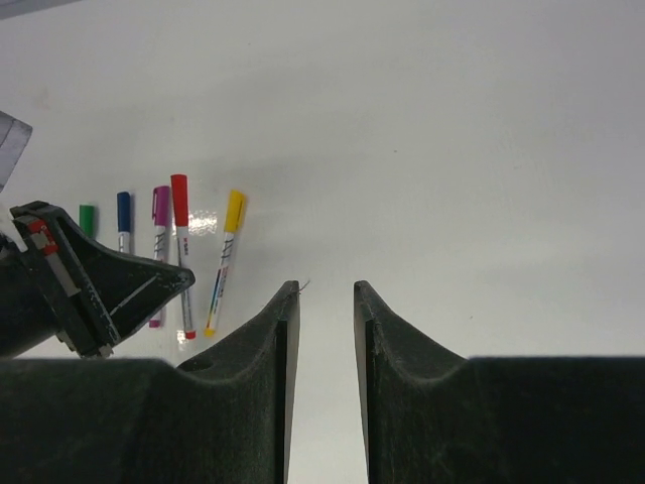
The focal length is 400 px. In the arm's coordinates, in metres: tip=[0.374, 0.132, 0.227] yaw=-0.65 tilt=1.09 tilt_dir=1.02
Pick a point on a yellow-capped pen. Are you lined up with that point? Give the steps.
Yellow-capped pen: at (236, 211)
Going straight down, the gripper lands at: (373, 308)
Offset right in the image ≈ -0.128 m
Offset up in the image ≈ 0.094 m
Image right, in the arm's axes = (cos(yaw), sin(yaw)) = (cos(-0.65), sin(-0.65)) = (0.796, -0.605)
Image up, in the arm's axes = (-sin(yaw), cos(yaw)) = (0.605, 0.796)
Move = offset right * image right + offset up * image up = -0.128 * (0.796, -0.605) + 0.094 * (0.605, 0.796) = (-0.045, 0.152) m
Goal = tip + move = (0.374, 0.132) + (-0.045, 0.152) = (0.329, 0.284) m
Length of the move = sqrt((-0.045)^2 + 0.152^2) = 0.159 m
Lined up (within 0.02 m)? 0.159 >= 0.02, so no
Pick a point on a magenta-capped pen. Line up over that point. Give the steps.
Magenta-capped pen: at (162, 192)
Going straight down, the gripper lands at: (373, 308)
Offset right in the image ≈ -0.206 m
Offset up in the image ≈ 0.117 m
Image right, in the arm's axes = (cos(yaw), sin(yaw)) = (cos(-0.65), sin(-0.65)) = (0.796, -0.605)
Image up, in the arm's axes = (-sin(yaw), cos(yaw)) = (0.605, 0.796)
Move = offset right * image right + offset up * image up = -0.206 * (0.796, -0.605) + 0.117 * (0.605, 0.796) = (-0.093, 0.218) m
Goal = tip + move = (0.374, 0.132) + (-0.093, 0.218) = (0.281, 0.350) m
Length of the move = sqrt((-0.093)^2 + 0.218^2) = 0.237 m
Already lined up (within 0.02 m)? 0.237 >= 0.02, so no
